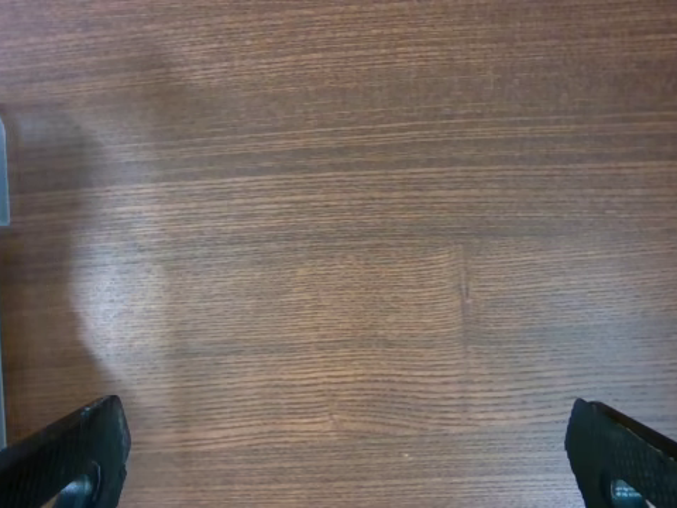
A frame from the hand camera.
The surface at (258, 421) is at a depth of 255 millimetres.
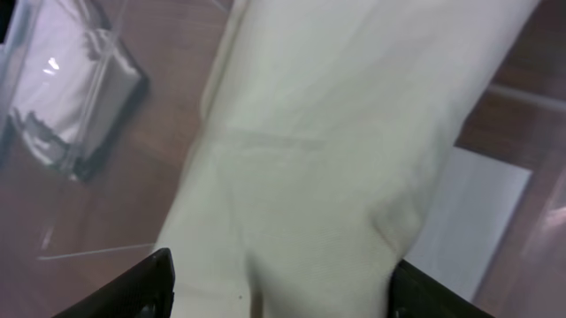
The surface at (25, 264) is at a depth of 323 millimetres.
